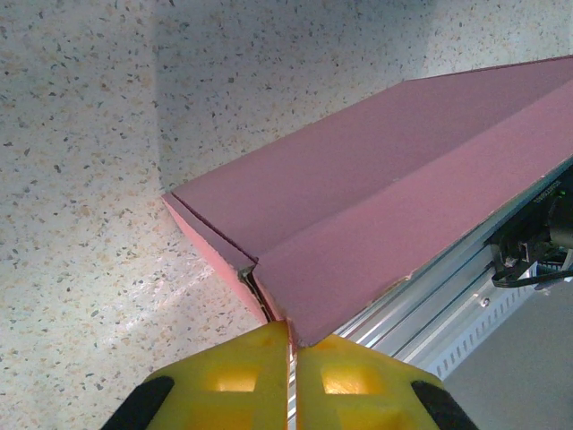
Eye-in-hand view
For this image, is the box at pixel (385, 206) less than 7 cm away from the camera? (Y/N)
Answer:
N
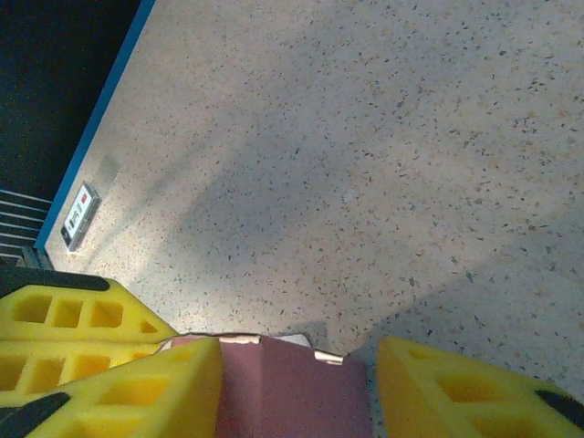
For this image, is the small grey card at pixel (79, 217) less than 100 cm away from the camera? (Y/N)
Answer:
Y
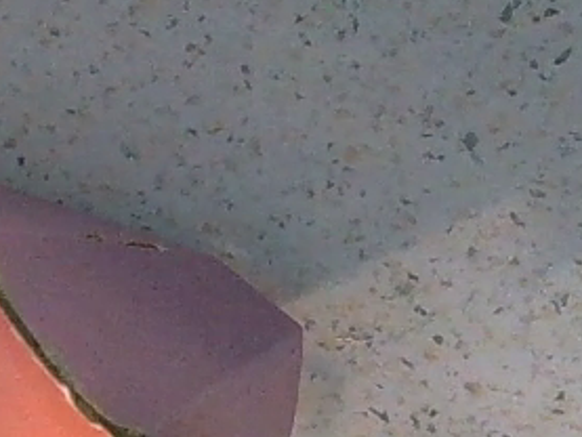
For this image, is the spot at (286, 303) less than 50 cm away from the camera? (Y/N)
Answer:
Y
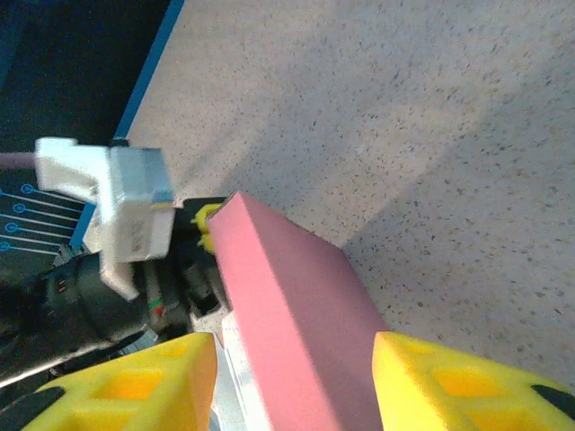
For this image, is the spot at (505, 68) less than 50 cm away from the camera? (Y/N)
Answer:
Y
